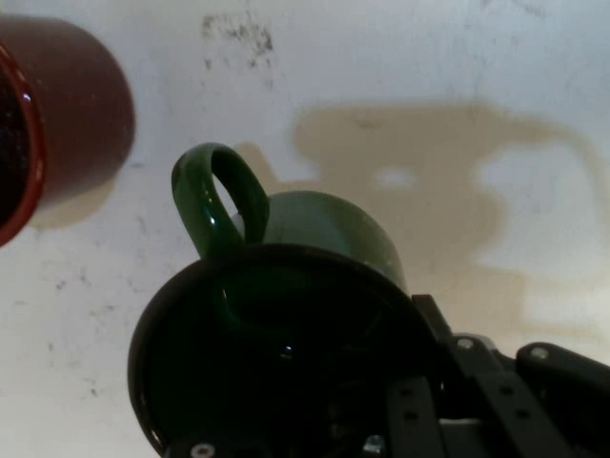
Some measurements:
### Estimate depth: the spot at x=404, y=115. (in centimetres) Return JSON.
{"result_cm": 26.7}

### If I'm looking through this camera, how far away is the spot at x=547, y=274, in centimetres? Return JSON.
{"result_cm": 27.8}

### Locate the red mug and estimate the distance from the camera (centimetres). Return JSON.
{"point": [57, 124], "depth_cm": 22.6}

